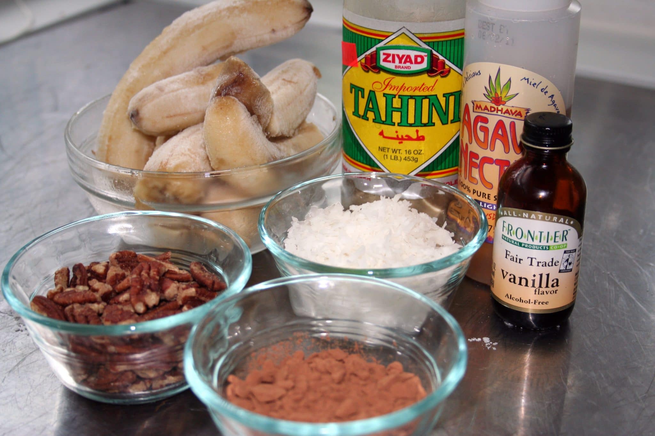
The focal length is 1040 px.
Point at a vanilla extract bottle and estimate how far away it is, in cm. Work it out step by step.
Location: (540, 227)
Edge pixels: (530, 327), (549, 111)
Size in the image = sqrt((549 - 530)^2 + (327 - 111)^2) = 217 px
Actual size ≈ 9.8 cm
Depth = focal length * actual size / size in the image = 1040 * 9.8 / 217 = 47.0 cm
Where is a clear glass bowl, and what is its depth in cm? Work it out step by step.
Location: (198, 188)
Edge pixels: (72, 174), (335, 166)
Size in the image = sqrt((335 - 72)^2 + (174 - 166)^2) = 263 px
Actual size ≈ 13.7 cm
Depth = focal length * actual size / size in the image = 1040 * 13.7 / 263 = 54.2 cm
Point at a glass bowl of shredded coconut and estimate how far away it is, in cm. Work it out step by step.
Location: (374, 229)
Edge pixels: (261, 219), (483, 239)
Size in the image = sqrt((483 - 261)^2 + (239 - 219)^2) = 223 px
Actual size ≈ 10.9 cm
Depth = focal length * actual size / size in the image = 1040 * 10.9 / 223 = 50.8 cm
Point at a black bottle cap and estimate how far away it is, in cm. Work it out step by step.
Location: (547, 131)
Edge pixels: (523, 130), (571, 132)
Size in the image = sqrt((571 - 523)^2 + (132 - 130)^2) = 48 px
Actual size ≈ 2.1 cm
Depth = focal length * actual size / size in the image = 1040 * 2.1 / 48 = 45.5 cm
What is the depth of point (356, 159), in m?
0.56
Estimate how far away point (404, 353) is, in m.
0.46
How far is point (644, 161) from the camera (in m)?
0.67
